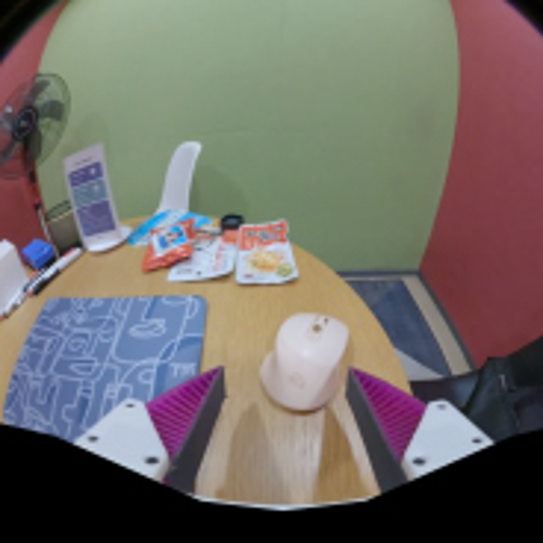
- measured depth of the spot at (441, 302): 1251 mm
- estimated depth of the spot at (441, 414): 80 mm
- straight-line distance the spot at (458, 391) to the spot at (296, 411): 488 mm
- point-to-point distance the spot at (391, 290)–the spot at (450, 225): 529 mm
- the spot at (447, 199) camera depth: 1143 mm
- nearer item, the spot at (296, 411) vs the spot at (391, 290): The spot at (296, 411)
- the spot at (458, 391) distance to camera: 427 mm
- Euclidean the spot at (447, 199)–the spot at (441, 302): 593 mm
